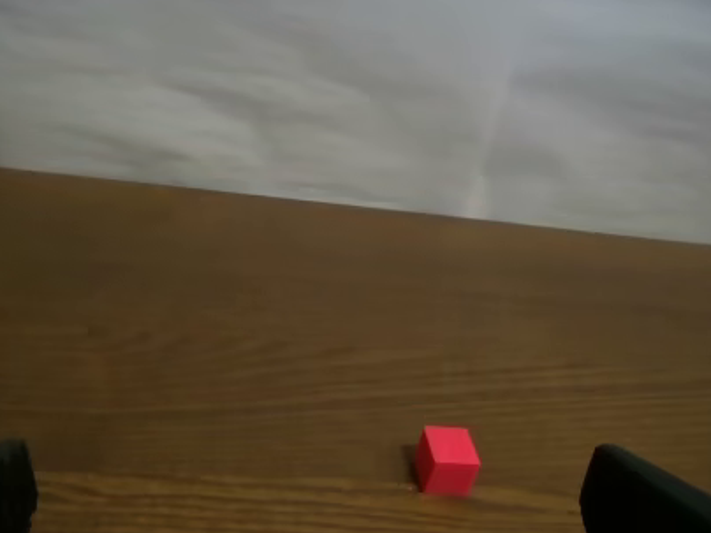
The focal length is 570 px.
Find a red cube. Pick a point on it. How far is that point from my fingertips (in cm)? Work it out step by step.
Where the fingertips would meet: pixel (302, 479), depth: about 9.6 cm
Red cube: pixel (447, 463), depth: about 30.4 cm
Ahead = object depth - fingertip depth = 30.4 - 9.6 = 20.8 cm
Right of the fingertips: about 7.8 cm
Down from the fingertips: about 6.8 cm
Total distance = sqrt(ahead^2 + right^2 + down^2) = sqrt(20.8^2 + 7.8^2 + 6.8^2) = 23.2 cm
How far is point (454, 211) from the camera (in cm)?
67.2
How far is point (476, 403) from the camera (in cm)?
38.5
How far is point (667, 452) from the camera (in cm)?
37.0
